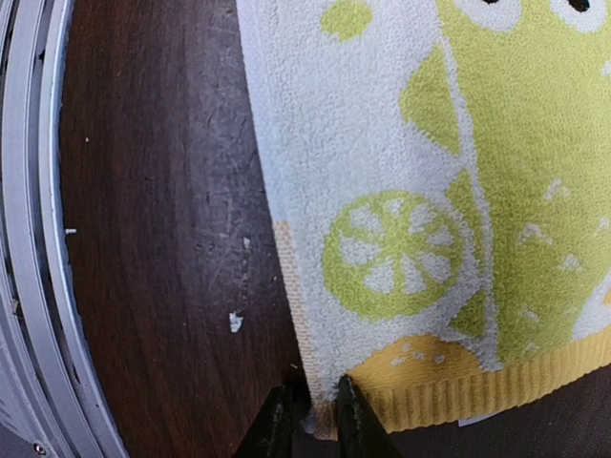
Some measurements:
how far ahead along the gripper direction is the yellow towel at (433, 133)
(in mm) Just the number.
17
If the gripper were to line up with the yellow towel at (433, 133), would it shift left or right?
right
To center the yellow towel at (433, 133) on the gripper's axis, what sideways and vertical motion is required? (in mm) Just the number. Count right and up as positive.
[30, 78]
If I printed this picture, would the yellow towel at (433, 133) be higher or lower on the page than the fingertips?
higher
